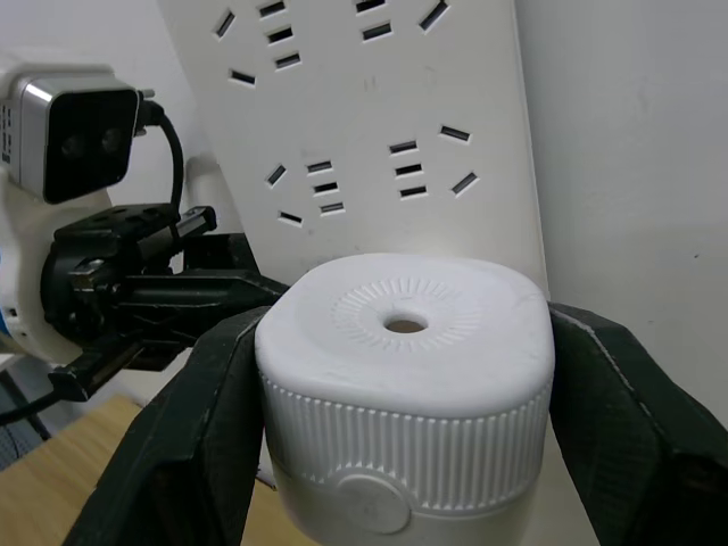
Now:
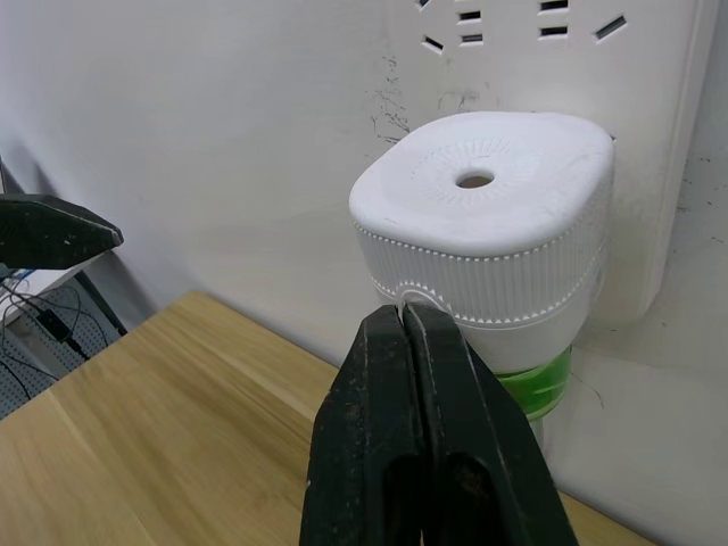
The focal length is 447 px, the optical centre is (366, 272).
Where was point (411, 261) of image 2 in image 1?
moved
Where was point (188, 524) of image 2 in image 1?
out of view
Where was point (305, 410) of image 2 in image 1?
hidden
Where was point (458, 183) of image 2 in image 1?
moved
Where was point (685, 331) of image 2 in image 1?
hidden
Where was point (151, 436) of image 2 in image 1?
out of view
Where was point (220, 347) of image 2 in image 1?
hidden
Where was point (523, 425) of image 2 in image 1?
on the gripper
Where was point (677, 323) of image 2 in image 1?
hidden
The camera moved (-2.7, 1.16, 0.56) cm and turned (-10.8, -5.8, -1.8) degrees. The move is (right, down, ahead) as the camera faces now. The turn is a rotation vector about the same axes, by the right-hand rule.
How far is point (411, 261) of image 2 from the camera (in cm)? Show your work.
In image 1: it moved, so can't triangulate
Depth by eye ≈ 9.4 cm
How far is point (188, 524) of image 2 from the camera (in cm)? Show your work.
In image 1: out of view, so can't triangulate
Depth by eye ≈ 32.6 cm
